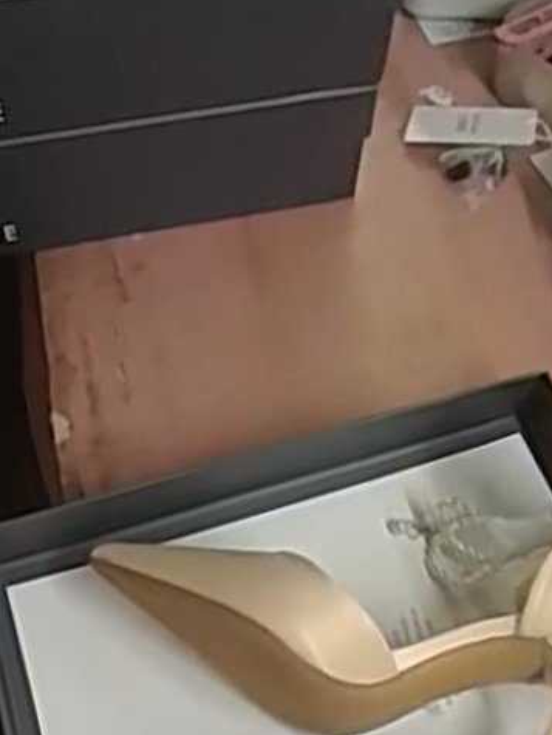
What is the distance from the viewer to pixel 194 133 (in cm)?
64.3

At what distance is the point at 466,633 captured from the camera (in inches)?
20.43

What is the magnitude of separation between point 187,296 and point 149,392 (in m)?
0.064

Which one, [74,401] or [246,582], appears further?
[74,401]

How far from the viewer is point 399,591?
590mm

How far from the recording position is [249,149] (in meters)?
0.663

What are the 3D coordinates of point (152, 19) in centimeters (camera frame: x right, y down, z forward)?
(-6.0, -17.0, 56.6)

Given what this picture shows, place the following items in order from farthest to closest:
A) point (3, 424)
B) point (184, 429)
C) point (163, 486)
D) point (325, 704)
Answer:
point (3, 424) → point (184, 429) → point (163, 486) → point (325, 704)

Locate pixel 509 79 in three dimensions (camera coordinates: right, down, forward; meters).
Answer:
(0.153, -0.188, 0.768)

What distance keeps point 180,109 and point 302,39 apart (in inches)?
2.97

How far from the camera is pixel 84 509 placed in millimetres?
566

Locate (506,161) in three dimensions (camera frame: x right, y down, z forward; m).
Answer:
(0.144, -0.128, 0.736)

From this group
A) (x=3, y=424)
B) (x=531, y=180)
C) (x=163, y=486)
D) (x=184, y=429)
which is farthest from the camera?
(x=3, y=424)

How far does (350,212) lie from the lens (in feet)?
2.387

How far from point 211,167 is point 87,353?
126mm

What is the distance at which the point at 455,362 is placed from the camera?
0.671 m

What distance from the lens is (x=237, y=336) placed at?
2.193ft

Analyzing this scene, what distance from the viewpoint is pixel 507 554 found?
0.580 metres

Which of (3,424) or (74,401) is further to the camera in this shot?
(3,424)

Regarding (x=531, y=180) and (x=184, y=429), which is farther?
(x=531, y=180)

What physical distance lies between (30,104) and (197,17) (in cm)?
9.7

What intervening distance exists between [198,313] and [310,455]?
121 millimetres

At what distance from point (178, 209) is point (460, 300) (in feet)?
0.568
